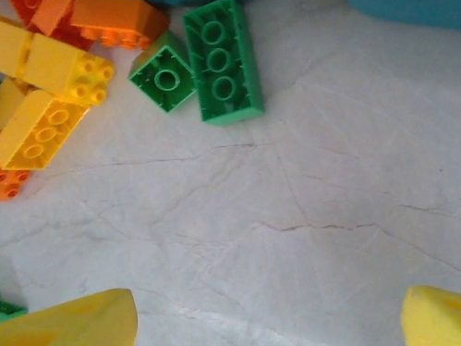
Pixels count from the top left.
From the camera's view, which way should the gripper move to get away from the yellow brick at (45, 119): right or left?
right
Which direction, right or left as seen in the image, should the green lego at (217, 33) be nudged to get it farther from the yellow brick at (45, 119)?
right
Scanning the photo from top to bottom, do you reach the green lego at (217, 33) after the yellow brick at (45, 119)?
no
